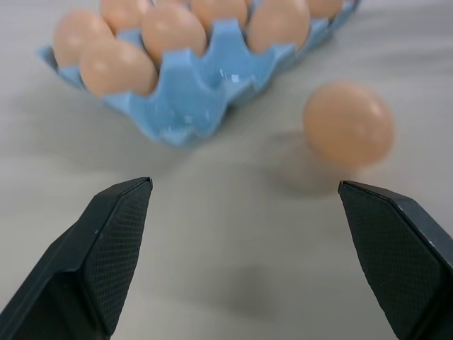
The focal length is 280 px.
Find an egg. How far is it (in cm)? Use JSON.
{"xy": [348, 120], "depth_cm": 13.6}
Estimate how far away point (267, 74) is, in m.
0.18
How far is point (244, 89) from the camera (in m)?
0.18
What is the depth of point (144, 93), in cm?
17.3
